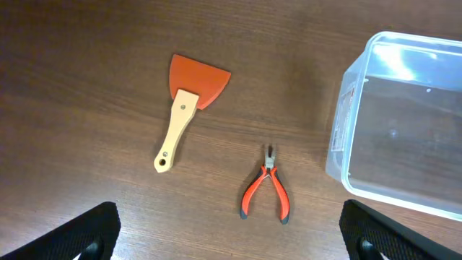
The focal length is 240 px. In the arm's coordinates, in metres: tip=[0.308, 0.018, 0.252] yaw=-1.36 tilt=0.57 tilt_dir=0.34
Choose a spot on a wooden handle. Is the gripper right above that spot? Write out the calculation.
Wooden handle: pixel (189, 102)
Spot straight below the gripper: (245, 172)
Offset right in the image ≈ -0.085 m
Offset up in the image ≈ 0.105 m
Image right, in the arm's axes = (cos(yaw), sin(yaw)) = (cos(-1.36), sin(-1.36)) = (0.209, -0.978)
Image up, in the arm's axes = (-sin(yaw), cos(yaw)) = (0.978, 0.209)
Move = offset right × image right + offset up × image up = -0.085 × (0.209, -0.978) + 0.105 × (0.978, 0.209) = (0.085, 0.105) m
Goal = tip + move = (0.308, 0.018) + (0.085, 0.105) = (0.393, 0.123) m
Length of the move = √(0.085² + 0.105²) = 0.135 m
Lined up (within 0.02 m)? 0.135 ≥ 0.02, so no
